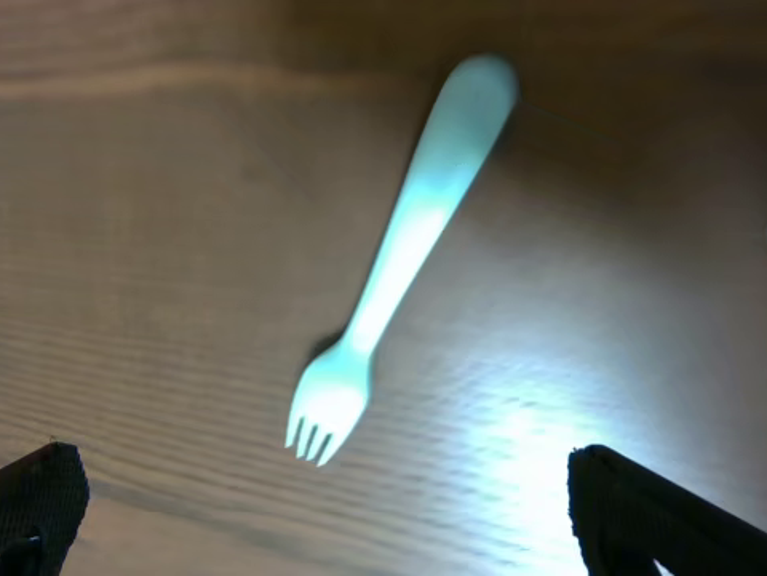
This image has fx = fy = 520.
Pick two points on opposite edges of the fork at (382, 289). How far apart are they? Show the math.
True span ≈ 16.7 cm
Edge pixels: (300, 458), (496, 58)
Span in the image = √((496 − 300)² + (458 − 58)²) = 445 px
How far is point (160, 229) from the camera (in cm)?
22.2
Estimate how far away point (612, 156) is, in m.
0.16
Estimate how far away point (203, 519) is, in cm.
24.4
